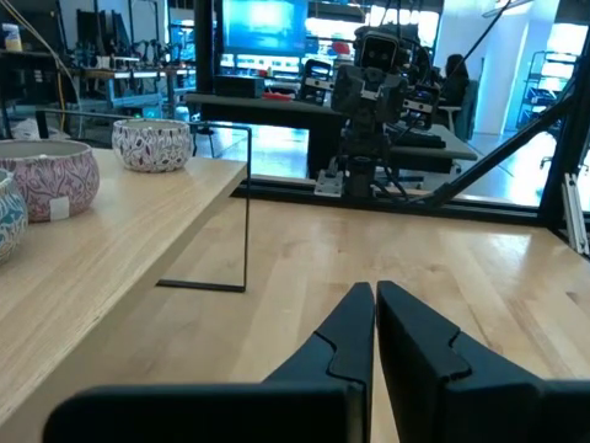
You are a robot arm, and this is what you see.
By what amount is pixel 240,225 deeper than pixel 467,295?
A. 36.1 cm B. 17.4 cm C. 8.4 cm
Answer:
B
Please report the distance between the lens and pixel 451,201.
A. 45.5 cm B. 27.0 cm C. 76.6 cm
Answer:
C
what depth is pixel 79,224 at
A. 16.2 cm B. 11.1 cm C. 34.3 cm D. 23.5 cm
Answer:
D
Quick one: depth of pixel 54,383?
A. 12.3 cm B. 23.8 cm
Answer:
A
Of pixel 38,302 and pixel 156,331, is the latter farther from the camera?
A. Yes B. No
Answer:
A
